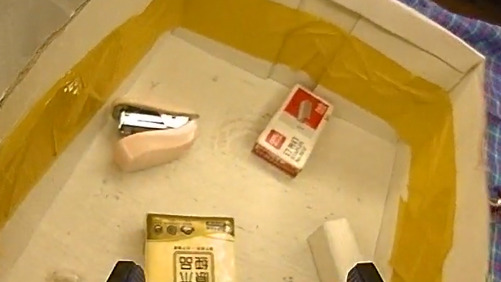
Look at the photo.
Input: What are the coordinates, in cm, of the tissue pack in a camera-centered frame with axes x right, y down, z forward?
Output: -2.8, 6.7, 24.5
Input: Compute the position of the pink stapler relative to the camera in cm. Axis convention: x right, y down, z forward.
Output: -5.8, -1.3, 28.3
